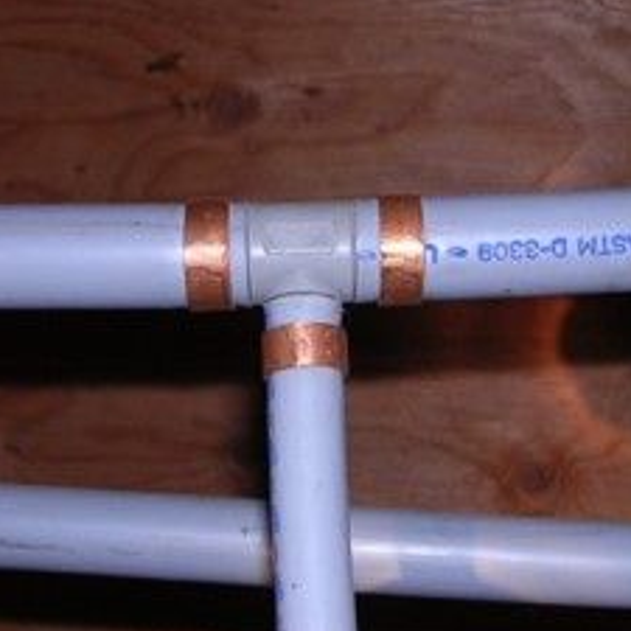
What is the maximum extent of the copper colored band at pixel (399, 250) in inches?
1.1 inches.
Judging by the image, how wide do you think the copper colored band at pixel (399, 250) is in inches?
0.4 inches.
Set the gripper width for the copper pipe fitting at pixel (206, 256): how wide is it in inches?
0.5 inches.
How far does the copper pipe fitting at pixel (206, 256) extend at its longest in inches?
1.1 inches.
What distance separates the copper colored band at pixel (399, 250) from the camera in inches?
13.4 inches.
